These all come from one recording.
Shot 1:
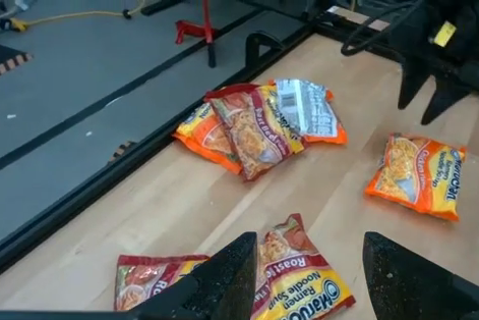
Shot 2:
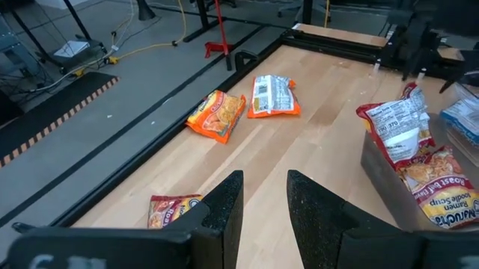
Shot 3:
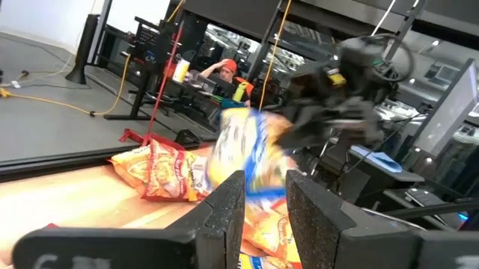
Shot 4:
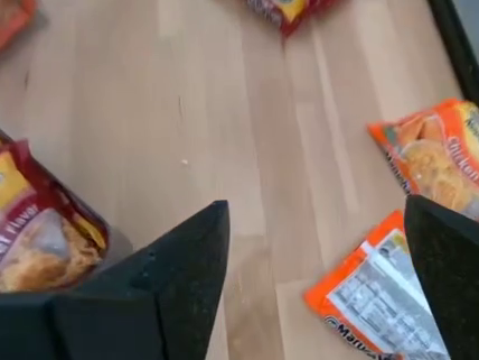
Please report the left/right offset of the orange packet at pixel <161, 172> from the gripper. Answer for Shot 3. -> 15.3cm to the left, more or less.
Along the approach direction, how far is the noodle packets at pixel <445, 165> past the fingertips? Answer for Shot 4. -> 22.1cm or so.
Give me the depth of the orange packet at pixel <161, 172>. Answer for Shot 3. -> It's about 42.9cm away.
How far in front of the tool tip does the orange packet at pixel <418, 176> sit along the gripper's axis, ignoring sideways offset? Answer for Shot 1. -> About 32.9cm, forward only.
